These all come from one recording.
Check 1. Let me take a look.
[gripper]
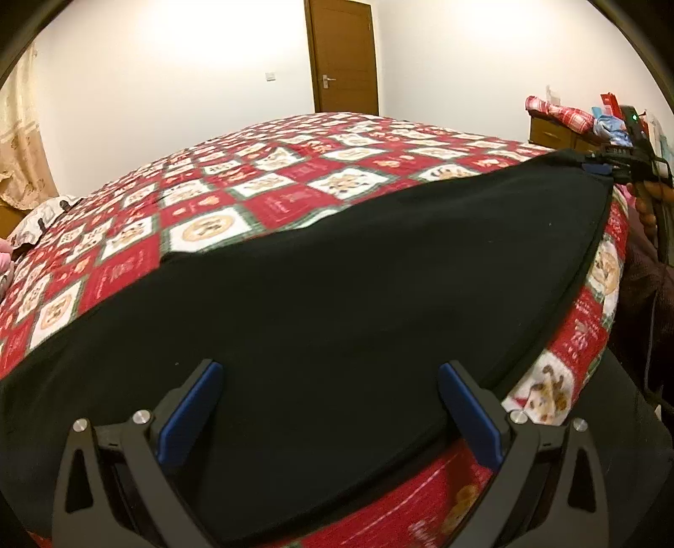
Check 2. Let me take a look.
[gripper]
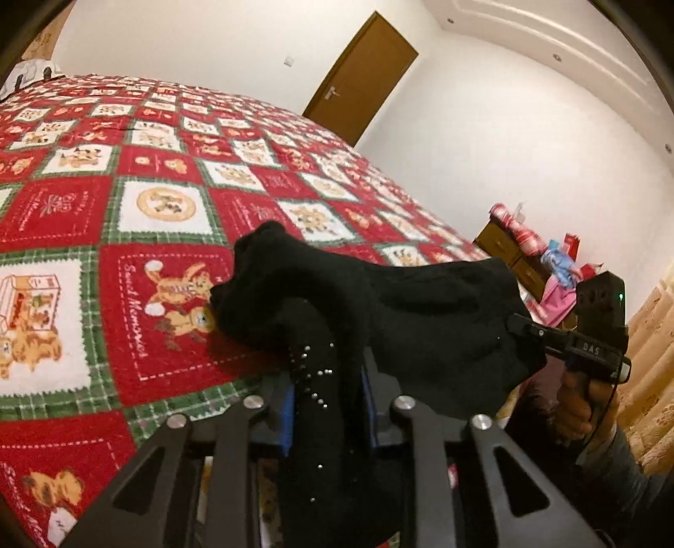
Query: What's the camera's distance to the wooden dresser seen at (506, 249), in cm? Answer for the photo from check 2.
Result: roughly 140.6 cm
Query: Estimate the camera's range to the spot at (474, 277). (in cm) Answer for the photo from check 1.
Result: roughly 13.3 cm
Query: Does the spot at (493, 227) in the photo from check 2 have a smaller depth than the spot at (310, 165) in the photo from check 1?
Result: nope
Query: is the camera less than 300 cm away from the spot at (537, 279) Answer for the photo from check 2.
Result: yep
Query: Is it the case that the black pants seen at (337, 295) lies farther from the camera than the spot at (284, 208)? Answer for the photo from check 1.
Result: nope
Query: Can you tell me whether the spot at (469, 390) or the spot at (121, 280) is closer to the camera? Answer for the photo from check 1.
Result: the spot at (469, 390)
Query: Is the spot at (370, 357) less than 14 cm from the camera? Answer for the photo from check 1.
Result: yep
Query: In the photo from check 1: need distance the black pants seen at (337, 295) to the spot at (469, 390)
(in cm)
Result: roughly 7.7 cm
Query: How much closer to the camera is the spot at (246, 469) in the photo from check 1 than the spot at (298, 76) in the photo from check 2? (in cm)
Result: 174.7 cm
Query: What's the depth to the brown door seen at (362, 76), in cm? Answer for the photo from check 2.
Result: roughly 206.5 cm
